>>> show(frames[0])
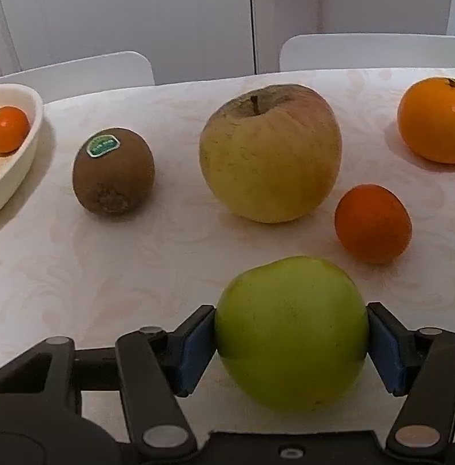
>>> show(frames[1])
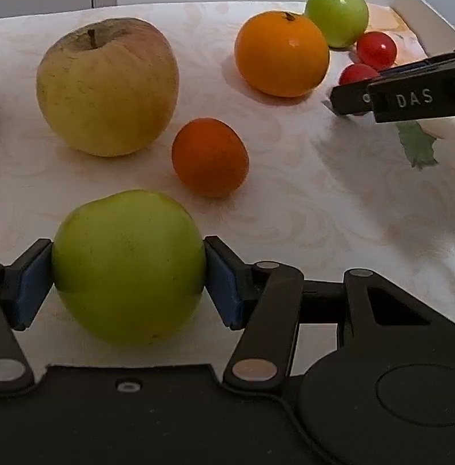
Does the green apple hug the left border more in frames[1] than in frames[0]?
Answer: yes
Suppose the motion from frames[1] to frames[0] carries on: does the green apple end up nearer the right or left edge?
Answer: right
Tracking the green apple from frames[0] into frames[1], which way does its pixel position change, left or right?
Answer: left
